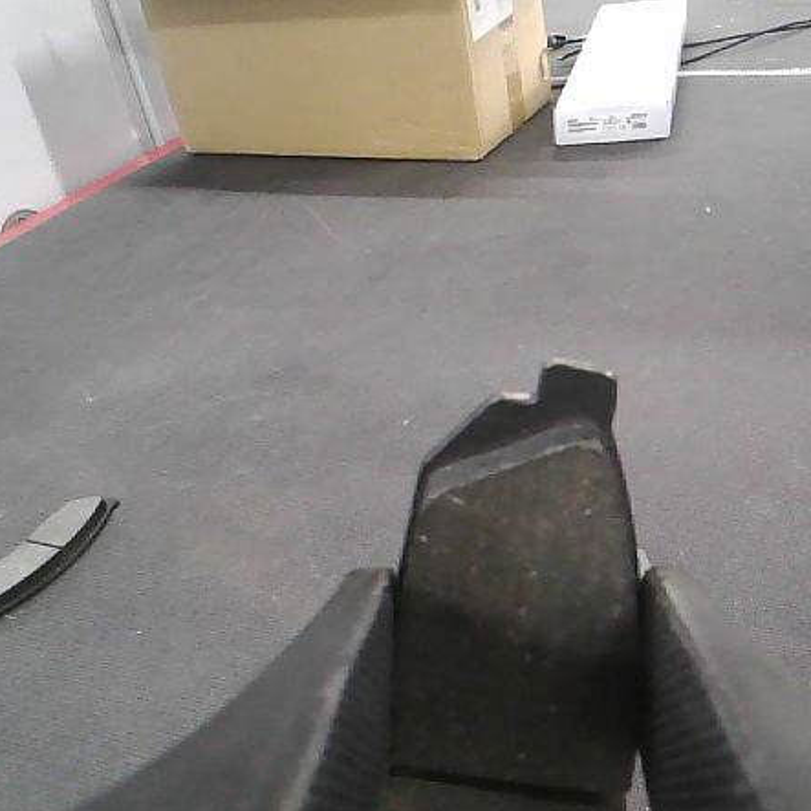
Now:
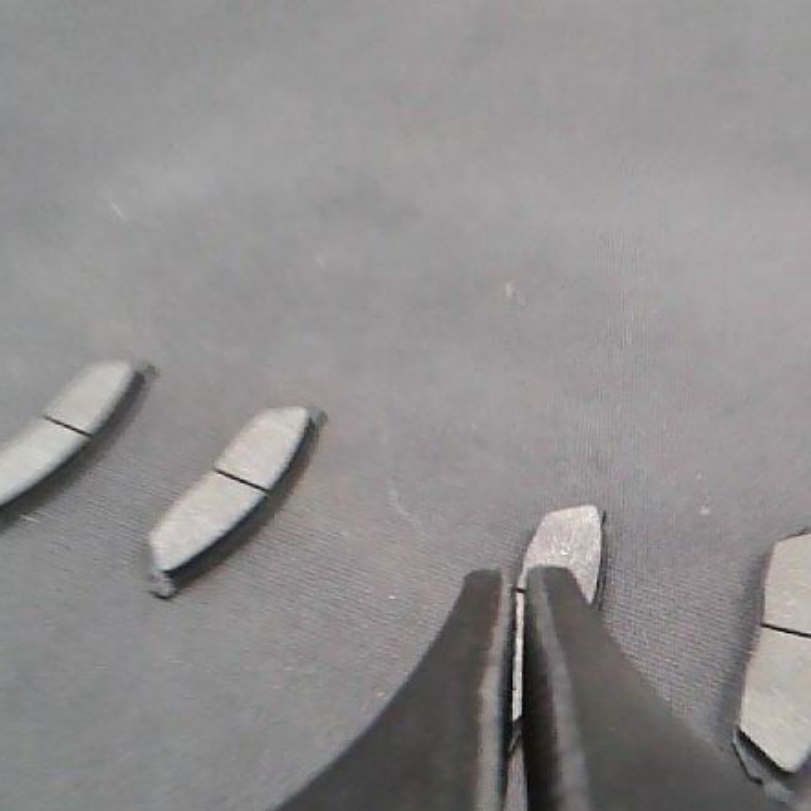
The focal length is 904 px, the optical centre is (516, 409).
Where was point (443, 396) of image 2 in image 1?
[353, 497]
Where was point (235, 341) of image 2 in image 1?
[184, 477]
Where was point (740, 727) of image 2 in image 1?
hidden
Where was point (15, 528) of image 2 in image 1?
out of view
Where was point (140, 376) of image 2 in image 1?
[104, 506]
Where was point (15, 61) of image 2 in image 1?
[1, 303]
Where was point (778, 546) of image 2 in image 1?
hidden
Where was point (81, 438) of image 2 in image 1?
[55, 551]
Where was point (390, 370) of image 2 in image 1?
[310, 484]
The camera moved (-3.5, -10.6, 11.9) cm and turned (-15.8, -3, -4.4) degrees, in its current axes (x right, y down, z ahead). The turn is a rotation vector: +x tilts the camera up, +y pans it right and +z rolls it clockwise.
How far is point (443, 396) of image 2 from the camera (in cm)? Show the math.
In image 1: (353, 497)
Lens distortion: small
With the camera's turn undone = (353, 497) rotated by (15.8, 3, 4.4) degrees = (403, 235)
Shift in y = 235 - 396 = -161 px
Pixels from centre = 235 - 409 = -174 px
Depth = (focal length × move down - pixels from centre × move ahead) / shift = (904 × (-10.6) - (-174) × 11.9) / (-161) = (-9582.4 - (-2070.6)) / (-161) = -7511.8 / (-161) = 46.7 cm
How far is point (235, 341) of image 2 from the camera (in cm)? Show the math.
In image 1: (184, 477)
Lens distortion: small
With the camera's turn undone = (184, 477) rotated by (15.8, 3, 4.4) degrees = (236, 202)
Shift in y = 202 - 341 = -139 px
Pixels from centre = 202 - 409 = -207 px
Depth = (focal length × move down - pixels from centre × move ahead) / shift = (904 × (-10.6) - (-207) × 11.9) / (-139) = (-9582.4 - (-2463.3)) / (-139) = -7119.1 / (-139) = 51.2 cm
